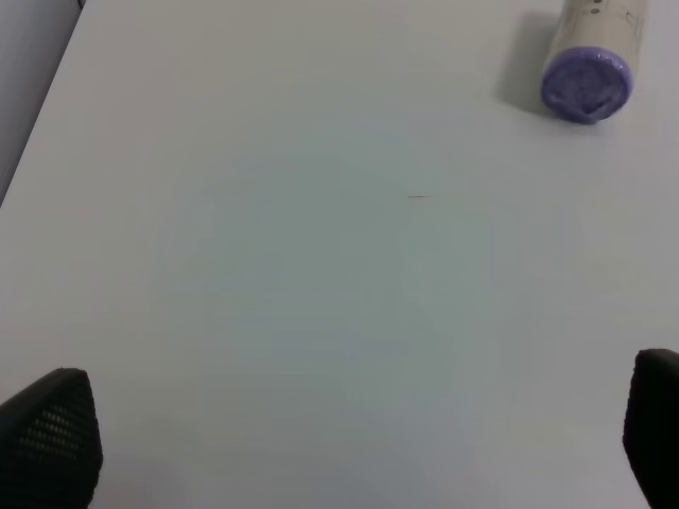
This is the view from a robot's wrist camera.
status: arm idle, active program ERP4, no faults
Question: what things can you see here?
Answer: there's a pale cylinder with a purple end, a plain whitish surface, and two black gripper fingers at the bottom corners.

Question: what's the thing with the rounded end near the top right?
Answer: it's a pale cylindrical object, maybe a bottle or tube, with a coloured end.

Question: What's the 3D distance pixel (319, 354) to the spot located at (586, 64) in inches? Tell me briefly.
Answer: About 10.4 inches apart.

Question: Compute the norm of the vector from pixel (181, 425) to pixel (521, 328). [inches] Tell me briefly.
Answer: roughly 8.0 inches

Question: So how far away from us is pixel (465, 81) in this picture in inches? Tell me briefly.
Answer: 19.8 inches from the camera.

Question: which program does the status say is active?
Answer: the active program is ERP4.

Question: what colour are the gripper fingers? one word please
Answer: black

